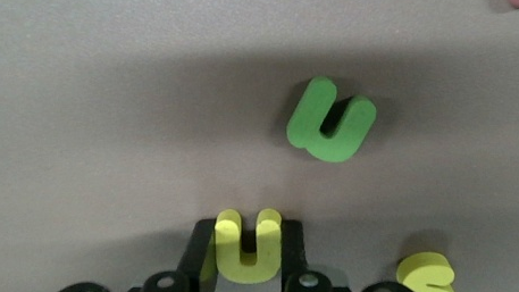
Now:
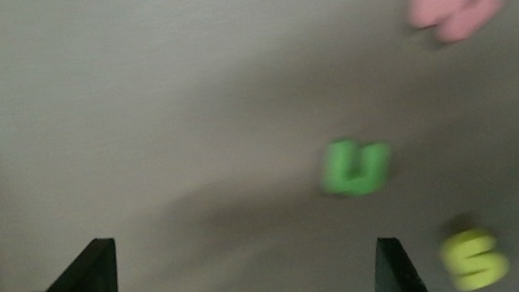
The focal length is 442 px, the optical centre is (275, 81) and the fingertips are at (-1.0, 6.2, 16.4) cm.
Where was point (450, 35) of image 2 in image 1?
out of view
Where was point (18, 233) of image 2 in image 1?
out of view
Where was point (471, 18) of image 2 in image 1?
out of view
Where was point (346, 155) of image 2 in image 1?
[330, 101]
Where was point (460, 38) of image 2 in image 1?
out of view
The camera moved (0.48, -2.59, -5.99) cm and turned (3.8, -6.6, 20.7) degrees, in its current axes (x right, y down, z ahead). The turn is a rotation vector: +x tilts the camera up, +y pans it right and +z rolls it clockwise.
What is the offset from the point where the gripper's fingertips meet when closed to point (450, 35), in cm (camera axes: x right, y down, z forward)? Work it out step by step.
Match in image 1: out of view, so can't triangulate
Depth by eye: about 18.8 cm
Right of the camera = (x - centre x) * depth / focal length = (450 - 275) * 18.8 / 442 = 7.4 cm
Down from the camera = (y - centre y) * depth / focal length = (35 - 81) * 18.8 / 442 = -2.0 cm
From the fingertips = (right, down, depth) - fingertips = (7.4, -2.0, 18.8) - (-1.0, 6.2, 16.4) = (8.4, -8.2, 2.4) cm
Between the fingers? no
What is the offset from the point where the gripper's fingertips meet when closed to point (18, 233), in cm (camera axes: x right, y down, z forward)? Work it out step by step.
Match in image 1: out of view, so can't triangulate
Depth by eye: about 21.4 cm
Right of the camera: about -12.6 cm
Down from the camera: about 7.5 cm
From the fingertips = (right, down, depth) - fingertips = (-12.6, 7.5, 21.4) - (-1.0, 6.2, 16.4) = (-11.6, 1.3, 5.0) cm
Between the fingers? no
